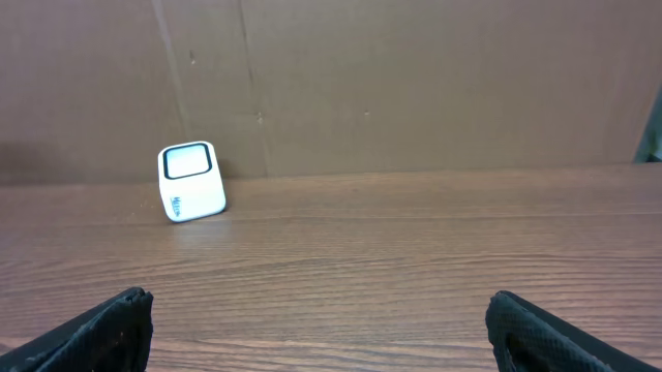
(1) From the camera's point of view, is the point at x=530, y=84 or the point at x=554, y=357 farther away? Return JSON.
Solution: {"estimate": "point at x=530, y=84"}
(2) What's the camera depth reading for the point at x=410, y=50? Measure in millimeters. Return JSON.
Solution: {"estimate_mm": 539}
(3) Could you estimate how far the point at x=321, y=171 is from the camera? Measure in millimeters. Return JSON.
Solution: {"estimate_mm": 646}
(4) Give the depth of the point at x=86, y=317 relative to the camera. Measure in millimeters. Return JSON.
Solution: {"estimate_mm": 73}
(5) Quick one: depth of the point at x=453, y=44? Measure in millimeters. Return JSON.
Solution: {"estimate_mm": 529}
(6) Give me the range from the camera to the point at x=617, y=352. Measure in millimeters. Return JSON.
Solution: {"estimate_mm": 62}
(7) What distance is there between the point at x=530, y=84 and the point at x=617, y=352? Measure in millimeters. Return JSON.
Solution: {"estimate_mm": 590}
